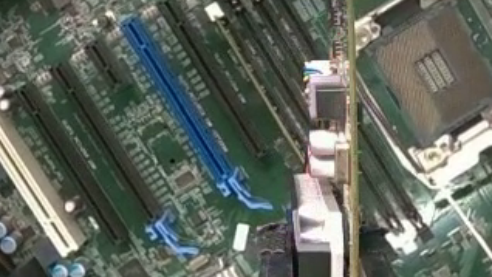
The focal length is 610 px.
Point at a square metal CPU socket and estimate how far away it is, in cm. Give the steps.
Location: (430, 64)
Edges: (407, 18), (463, 124)
Span in the image = sqrt((463 - 407)**2 + (124 - 18)**2) = 120 px
Physical span ~ 6.0 cm
Depth = focal length * physical span / span in the image = 610 * 6.0 / 120 = 30.5 cm
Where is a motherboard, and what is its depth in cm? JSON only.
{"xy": [124, 99], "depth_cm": 30.1}
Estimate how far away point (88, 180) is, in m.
0.300
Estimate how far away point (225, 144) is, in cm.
30.2
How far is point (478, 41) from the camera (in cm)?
30.5
